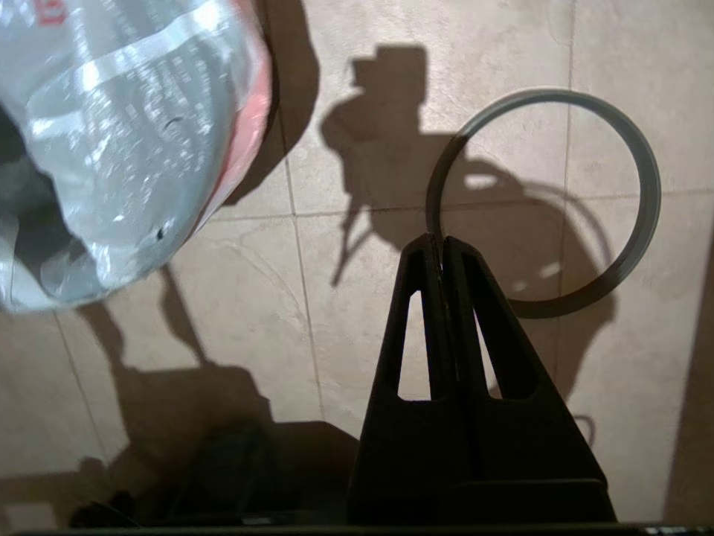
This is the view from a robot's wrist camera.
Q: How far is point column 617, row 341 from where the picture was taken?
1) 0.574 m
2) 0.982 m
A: 1) 0.574 m
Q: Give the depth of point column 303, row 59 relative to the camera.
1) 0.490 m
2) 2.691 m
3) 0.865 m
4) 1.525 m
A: 1) 0.490 m
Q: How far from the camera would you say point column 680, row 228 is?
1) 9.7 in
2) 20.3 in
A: 2) 20.3 in
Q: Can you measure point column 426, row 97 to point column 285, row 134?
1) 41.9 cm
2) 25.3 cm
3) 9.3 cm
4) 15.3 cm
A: 4) 15.3 cm
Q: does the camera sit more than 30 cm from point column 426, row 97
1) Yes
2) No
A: 1) Yes
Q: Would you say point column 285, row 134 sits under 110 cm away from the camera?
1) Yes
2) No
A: 1) Yes
